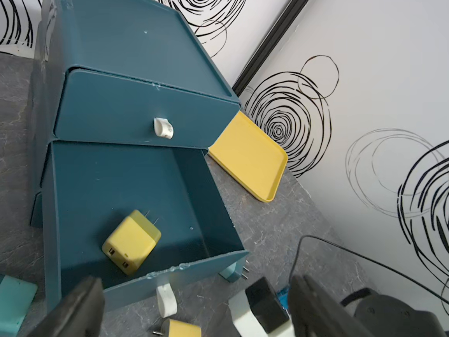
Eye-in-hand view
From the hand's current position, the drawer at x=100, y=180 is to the left.
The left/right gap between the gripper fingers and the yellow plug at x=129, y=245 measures 0.064 m left.
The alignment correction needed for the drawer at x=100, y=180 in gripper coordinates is 0.112 m left and 0.095 m down.
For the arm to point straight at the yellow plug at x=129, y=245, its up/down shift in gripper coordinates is 0.114 m down.
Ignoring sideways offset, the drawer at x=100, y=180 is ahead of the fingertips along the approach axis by 0.195 m.
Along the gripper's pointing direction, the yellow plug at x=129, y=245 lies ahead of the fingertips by 0.122 m.
